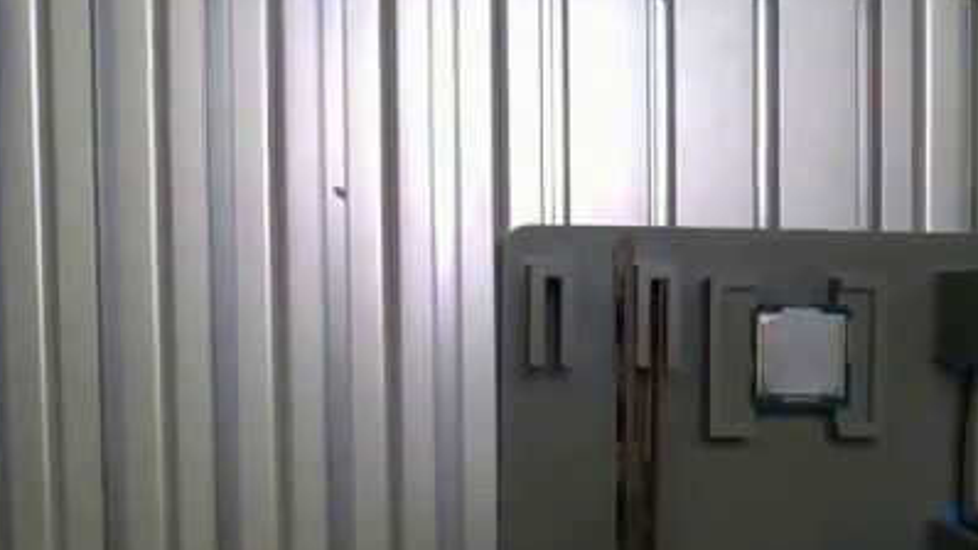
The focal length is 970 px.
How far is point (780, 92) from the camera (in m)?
0.355
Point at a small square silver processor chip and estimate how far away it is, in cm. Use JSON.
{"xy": [802, 342], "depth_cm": 34.2}
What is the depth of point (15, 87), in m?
0.336
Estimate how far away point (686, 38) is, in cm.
35.4
